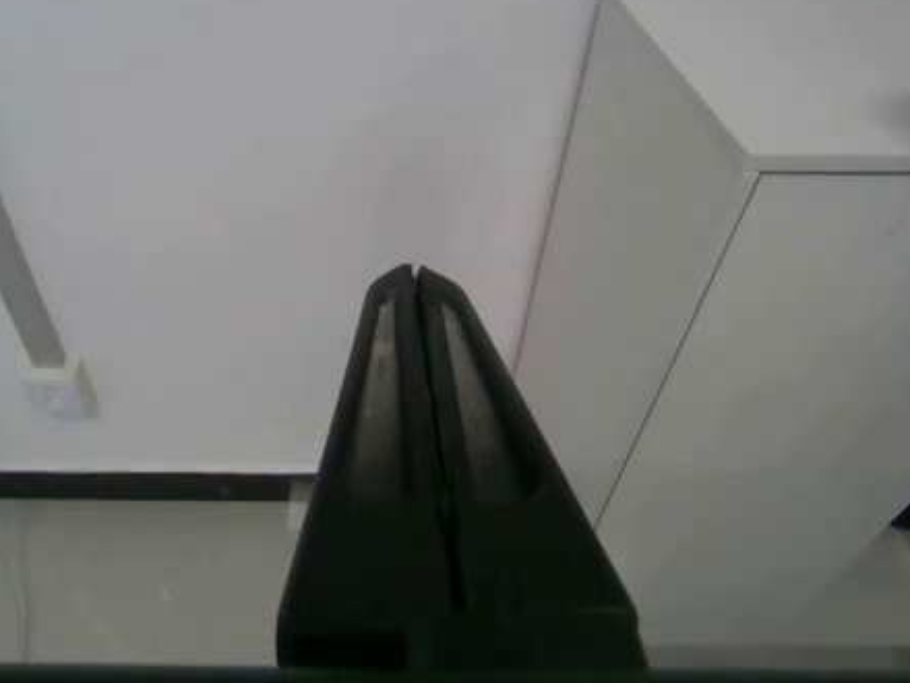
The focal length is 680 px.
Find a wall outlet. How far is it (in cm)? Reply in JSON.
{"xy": [61, 392], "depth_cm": 78.5}
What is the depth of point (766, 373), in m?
0.400
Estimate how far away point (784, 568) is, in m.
0.591
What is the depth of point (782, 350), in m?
0.385
